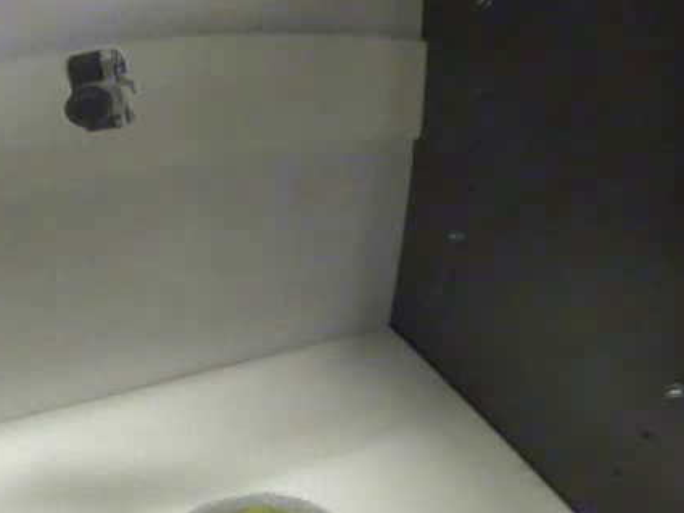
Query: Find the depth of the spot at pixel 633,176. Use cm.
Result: 19.8
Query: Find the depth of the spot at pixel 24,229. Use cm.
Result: 22.8
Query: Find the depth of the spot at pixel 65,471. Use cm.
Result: 23.5
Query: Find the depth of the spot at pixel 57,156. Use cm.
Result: 22.3
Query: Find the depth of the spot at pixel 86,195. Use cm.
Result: 24.0
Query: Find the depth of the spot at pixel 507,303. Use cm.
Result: 28.3
